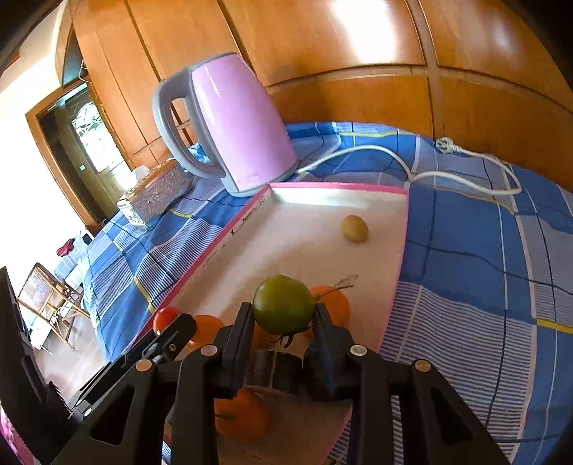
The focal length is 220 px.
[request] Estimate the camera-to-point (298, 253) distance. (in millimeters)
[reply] 226 mm.
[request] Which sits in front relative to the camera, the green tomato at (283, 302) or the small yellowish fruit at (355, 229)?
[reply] The green tomato.
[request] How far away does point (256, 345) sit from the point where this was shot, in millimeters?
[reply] 143 mm.
